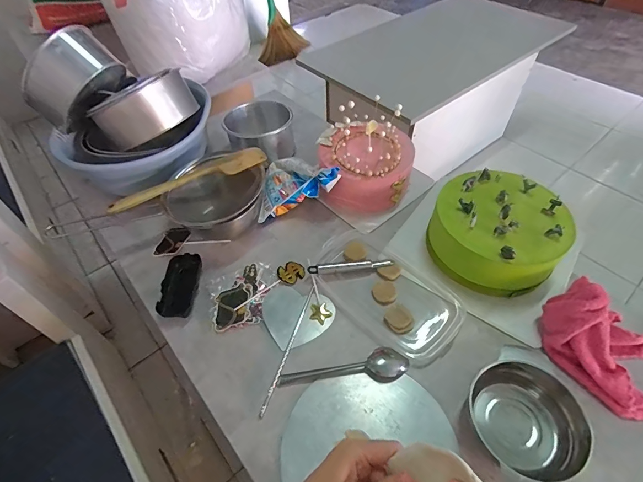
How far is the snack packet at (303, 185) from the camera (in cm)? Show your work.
Edges: (258, 215), (340, 174)
Physical size ≈ 16.8 cm
Size in the image = √((340 − 258)² + (215 − 174)²) = 92 px
Focal length ≈ 350 px
Distance from the camera = focal length × physical size / size in the image = 350 × 16.8 / 92 = 63.9 cm
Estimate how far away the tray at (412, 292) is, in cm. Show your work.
Edges: (318, 252), (451, 345)
Physical size ≈ 25.5 cm
Size in the image = √((451 − 318)² + (345 − 252)²) = 162 px
Distance from the camera = focal length × physical size / size in the image = 350 × 25.5 / 162 = 55.1 cm
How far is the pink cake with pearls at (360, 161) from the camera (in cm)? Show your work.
Edges: (318, 154), (415, 154)
Physical size ≈ 18.3 cm
Size in the image = 415 − 318 = 97 px
Distance from the camera = focal length × physical size / size in the image = 350 × 18.3 / 97 = 66.0 cm
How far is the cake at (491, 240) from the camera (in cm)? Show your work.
Edges: (426, 231), (576, 231)
Physical size ≈ 23.8 cm
Size in the image = 576 − 426 = 150 px
Distance from the camera = focal length × physical size / size in the image = 350 × 23.8 / 150 = 55.5 cm
